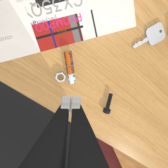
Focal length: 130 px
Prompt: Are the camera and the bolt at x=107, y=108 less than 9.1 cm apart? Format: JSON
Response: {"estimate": false}

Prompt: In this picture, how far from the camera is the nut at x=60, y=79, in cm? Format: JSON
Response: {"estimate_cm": 18.5}

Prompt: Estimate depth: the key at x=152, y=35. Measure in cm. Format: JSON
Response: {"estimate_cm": 18.6}

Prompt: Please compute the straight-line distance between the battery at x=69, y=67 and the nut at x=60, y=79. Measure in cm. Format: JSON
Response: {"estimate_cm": 2.4}

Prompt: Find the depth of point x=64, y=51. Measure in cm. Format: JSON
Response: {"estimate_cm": 17.5}

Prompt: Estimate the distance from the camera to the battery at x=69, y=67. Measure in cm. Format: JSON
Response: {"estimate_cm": 17.6}

